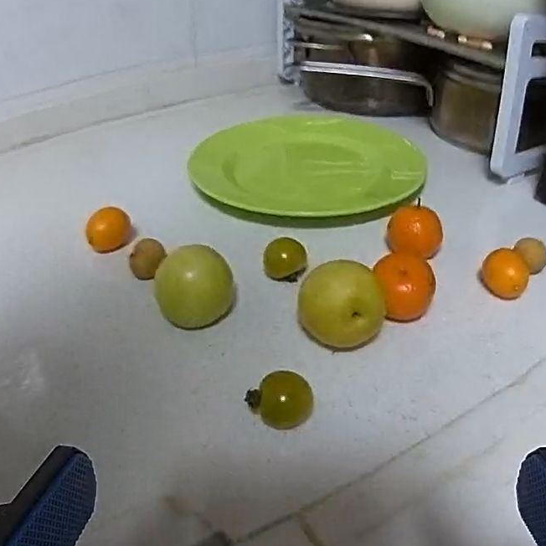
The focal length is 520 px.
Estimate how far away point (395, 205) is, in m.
0.441
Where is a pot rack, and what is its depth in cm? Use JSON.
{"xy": [525, 117], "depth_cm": 45.3}
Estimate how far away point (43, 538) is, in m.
0.079
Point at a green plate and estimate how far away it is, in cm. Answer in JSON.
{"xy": [308, 168], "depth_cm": 49.0}
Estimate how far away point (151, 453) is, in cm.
24.2
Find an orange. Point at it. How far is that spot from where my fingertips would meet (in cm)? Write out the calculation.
Where the fingertips would meet: at (311, 436), depth ≈ 12.9 cm
Orange: at (404, 285), depth ≈ 30.3 cm
Forward = object depth - fingertip depth = 30.3 - 12.9 = 17.4 cm
Right of the fingertips ≈ 5.7 cm
Down from the fingertips ≈ -4.1 cm
Straight-line distance = sqrt(forward^2 + right^2 + down^2) = sqrt(17.4^2 + 5.7^2 + (-4.1)^2) = 18.8 cm
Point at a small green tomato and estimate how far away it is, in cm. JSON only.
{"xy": [285, 256], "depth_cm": 34.3}
